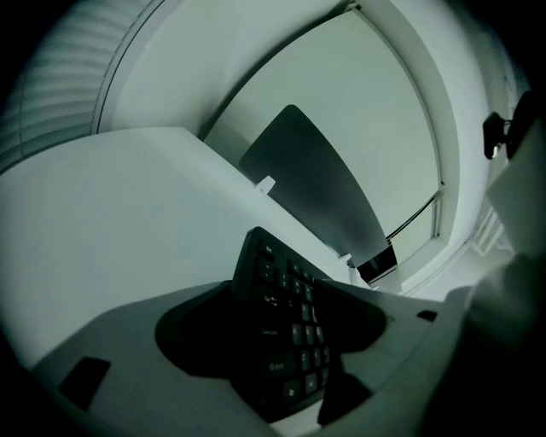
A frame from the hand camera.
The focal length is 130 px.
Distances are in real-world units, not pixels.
### Please determine how far apart point column 241, row 243 and point column 385, row 223 are. Round it.
38 inches.

### Is it point column 165, row 194 or point column 237, row 217 that's farther from the camera?
Point column 237, row 217.

### is point column 385, row 223 further away than 17 inches from cam
Yes.

### How far back from the lens is point column 301, row 150? Round it.
13 inches.

### How far from the camera would you say point column 241, row 243 is? Round it.
9 inches.

